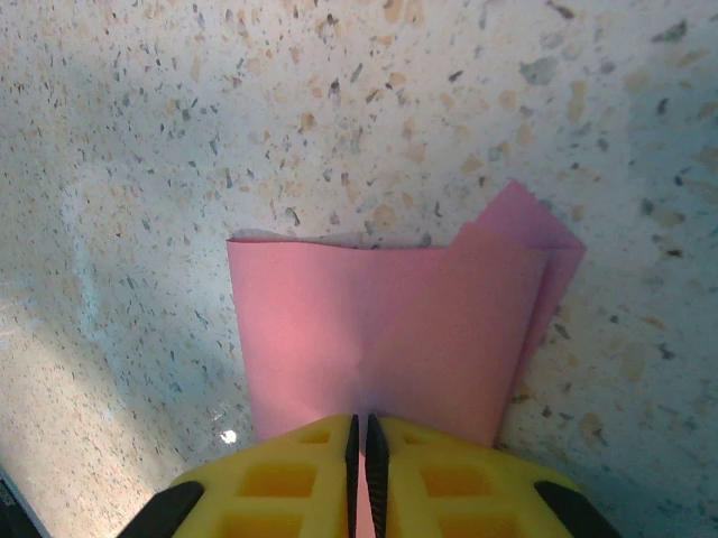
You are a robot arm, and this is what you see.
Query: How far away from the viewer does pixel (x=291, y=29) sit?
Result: The camera is 81 millimetres from pixel (x=291, y=29).
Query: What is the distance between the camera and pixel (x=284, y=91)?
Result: It's roughly 86 millimetres from the lens.
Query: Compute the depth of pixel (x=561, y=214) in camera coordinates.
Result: 61 millimetres from the camera.
